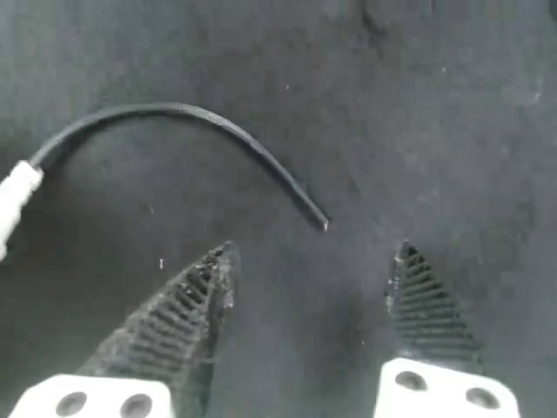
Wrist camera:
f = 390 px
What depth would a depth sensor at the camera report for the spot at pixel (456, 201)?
about 0.155 meters

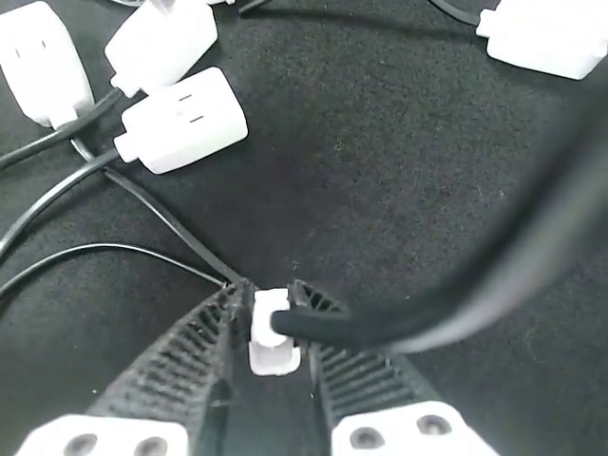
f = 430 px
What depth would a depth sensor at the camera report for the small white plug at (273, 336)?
about 0.117 meters

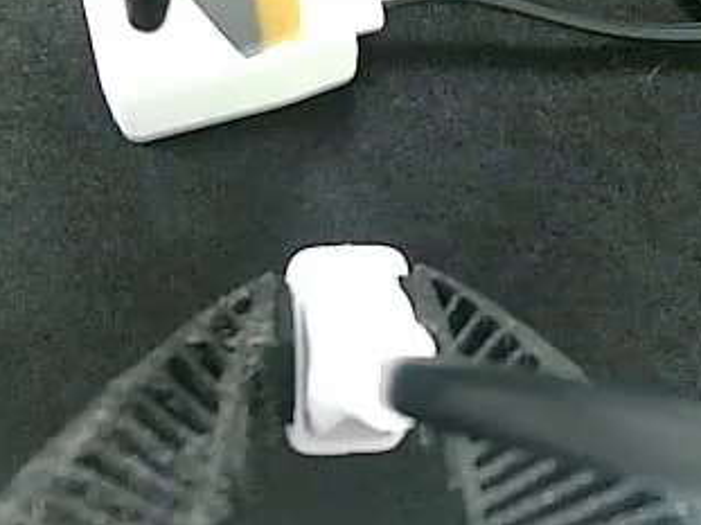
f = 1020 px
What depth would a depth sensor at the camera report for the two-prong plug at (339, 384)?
about 0.120 meters

